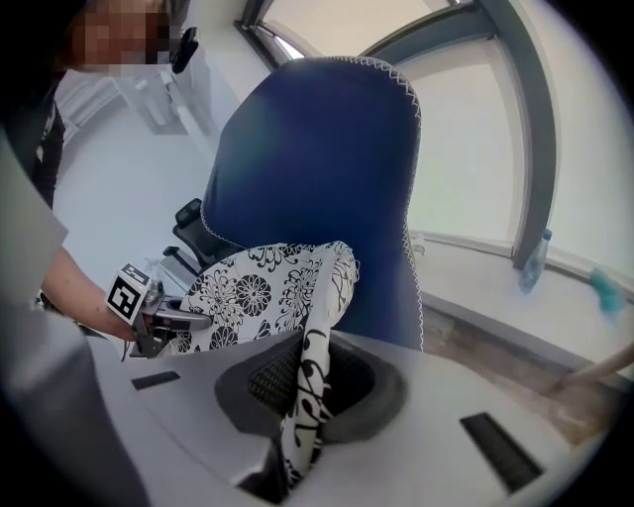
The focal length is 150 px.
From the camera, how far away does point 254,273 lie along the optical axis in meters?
0.27

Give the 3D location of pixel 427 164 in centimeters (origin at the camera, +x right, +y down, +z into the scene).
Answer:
(44.6, -36.2, 47.5)

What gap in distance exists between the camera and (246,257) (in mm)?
272

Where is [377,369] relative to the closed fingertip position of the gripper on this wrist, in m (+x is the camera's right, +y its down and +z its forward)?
(0.034, -0.001, -0.052)

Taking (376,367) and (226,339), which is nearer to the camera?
(376,367)

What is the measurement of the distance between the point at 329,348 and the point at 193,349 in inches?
12.53

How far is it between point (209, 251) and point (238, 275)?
1090 millimetres

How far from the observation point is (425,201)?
0.58m

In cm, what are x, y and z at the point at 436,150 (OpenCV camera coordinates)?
(45.0, -39.4, 41.0)

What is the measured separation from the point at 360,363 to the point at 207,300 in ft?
0.95

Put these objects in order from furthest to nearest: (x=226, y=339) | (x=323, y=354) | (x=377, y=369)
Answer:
(x=226, y=339) → (x=323, y=354) → (x=377, y=369)

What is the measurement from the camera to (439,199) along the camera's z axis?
20.76 inches

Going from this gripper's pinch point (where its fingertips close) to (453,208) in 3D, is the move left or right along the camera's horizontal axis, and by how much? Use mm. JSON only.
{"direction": "right", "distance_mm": 591}

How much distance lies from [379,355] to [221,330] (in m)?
0.29

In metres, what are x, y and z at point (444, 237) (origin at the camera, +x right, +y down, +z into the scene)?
(0.626, -0.082, 0.609)

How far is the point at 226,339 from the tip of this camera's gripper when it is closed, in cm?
23.4

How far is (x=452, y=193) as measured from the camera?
468mm

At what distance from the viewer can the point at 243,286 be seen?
0.26 meters

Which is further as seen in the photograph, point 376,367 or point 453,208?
point 453,208

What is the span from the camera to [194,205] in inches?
40.67

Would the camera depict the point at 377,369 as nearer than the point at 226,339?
Yes

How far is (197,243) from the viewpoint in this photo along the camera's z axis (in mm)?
1031

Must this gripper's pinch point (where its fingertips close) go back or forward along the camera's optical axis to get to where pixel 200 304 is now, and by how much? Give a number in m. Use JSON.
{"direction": "forward", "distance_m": 0.128}

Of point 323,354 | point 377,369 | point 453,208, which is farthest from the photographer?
point 453,208

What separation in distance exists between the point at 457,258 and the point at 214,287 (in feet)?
3.23

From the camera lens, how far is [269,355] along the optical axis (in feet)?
0.21
